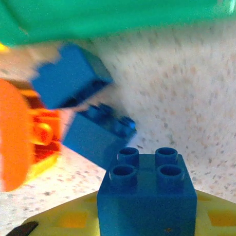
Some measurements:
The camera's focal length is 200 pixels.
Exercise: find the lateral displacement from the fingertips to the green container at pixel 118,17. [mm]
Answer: About 13 millimetres to the left, I think.
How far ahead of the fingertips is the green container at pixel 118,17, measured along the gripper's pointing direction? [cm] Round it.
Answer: 3 centimetres forward.
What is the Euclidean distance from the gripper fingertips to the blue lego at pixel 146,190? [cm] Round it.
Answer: My estimate: 3 centimetres.
